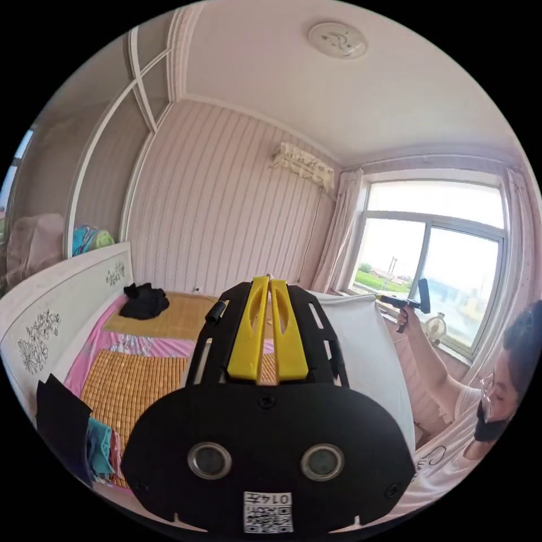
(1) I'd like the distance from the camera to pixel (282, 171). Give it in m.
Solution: 1.99 meters
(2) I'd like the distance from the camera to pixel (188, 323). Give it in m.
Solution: 1.33 meters
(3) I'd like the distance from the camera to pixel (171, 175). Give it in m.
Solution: 1.40 meters
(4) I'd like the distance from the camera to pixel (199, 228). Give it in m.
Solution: 1.77 meters
